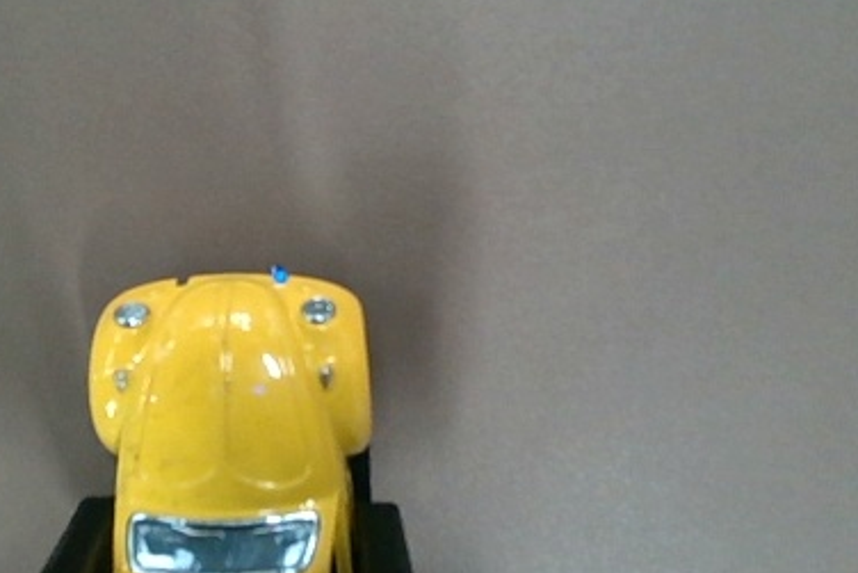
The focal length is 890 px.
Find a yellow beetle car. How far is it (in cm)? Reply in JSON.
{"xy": [229, 380], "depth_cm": 13.4}
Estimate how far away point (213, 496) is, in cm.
13.3
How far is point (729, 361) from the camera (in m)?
0.154
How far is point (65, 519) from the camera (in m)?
0.166
